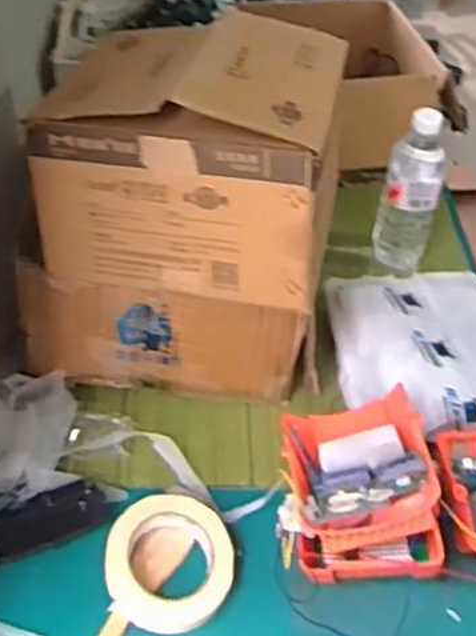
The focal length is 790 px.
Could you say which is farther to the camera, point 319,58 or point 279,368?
point 279,368

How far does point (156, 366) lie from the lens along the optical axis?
0.846 m

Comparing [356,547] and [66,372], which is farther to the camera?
[66,372]

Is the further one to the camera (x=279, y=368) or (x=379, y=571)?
(x=279, y=368)

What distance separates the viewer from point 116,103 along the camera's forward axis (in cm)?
67.1

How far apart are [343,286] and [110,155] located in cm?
39.8

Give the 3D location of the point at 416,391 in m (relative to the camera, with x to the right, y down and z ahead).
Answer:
(0.182, 0.072, 0.837)

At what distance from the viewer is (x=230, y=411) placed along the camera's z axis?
903mm

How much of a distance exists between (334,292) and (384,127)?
0.344 meters

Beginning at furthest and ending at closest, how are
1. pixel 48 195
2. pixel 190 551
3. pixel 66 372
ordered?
pixel 66 372 > pixel 190 551 > pixel 48 195

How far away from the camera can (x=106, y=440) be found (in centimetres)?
85.9

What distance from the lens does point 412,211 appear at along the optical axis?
100.0cm

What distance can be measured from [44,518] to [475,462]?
1.412 feet

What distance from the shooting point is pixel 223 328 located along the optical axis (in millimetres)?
813

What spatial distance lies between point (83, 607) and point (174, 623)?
0.275ft

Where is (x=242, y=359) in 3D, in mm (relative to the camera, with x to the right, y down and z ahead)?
(3, 41, 838)

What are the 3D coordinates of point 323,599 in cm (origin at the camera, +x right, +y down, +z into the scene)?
(7.6, 25.3, 76.5)

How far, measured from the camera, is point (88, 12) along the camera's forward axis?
1.239 meters

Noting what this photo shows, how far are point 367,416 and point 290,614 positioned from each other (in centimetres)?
19.3

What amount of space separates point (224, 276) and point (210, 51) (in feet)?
0.696

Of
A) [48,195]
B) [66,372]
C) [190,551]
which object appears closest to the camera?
[48,195]

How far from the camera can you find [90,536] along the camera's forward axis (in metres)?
0.779

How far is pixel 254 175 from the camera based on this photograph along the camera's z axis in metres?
0.649
